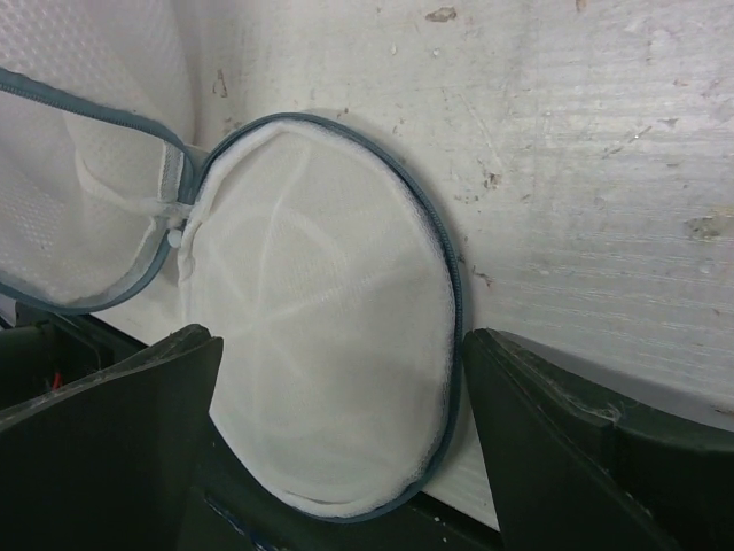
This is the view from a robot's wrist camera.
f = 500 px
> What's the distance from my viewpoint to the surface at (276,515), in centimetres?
Roughly 22.4 centimetres
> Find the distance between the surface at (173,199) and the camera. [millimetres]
Roughly 229 millimetres
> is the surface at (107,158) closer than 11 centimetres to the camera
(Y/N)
N
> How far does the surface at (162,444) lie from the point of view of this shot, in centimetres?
Roughly 10.4 centimetres
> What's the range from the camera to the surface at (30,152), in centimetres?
Roughly 19.6 centimetres
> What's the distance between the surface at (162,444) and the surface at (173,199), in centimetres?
Roughly 15.1 centimetres
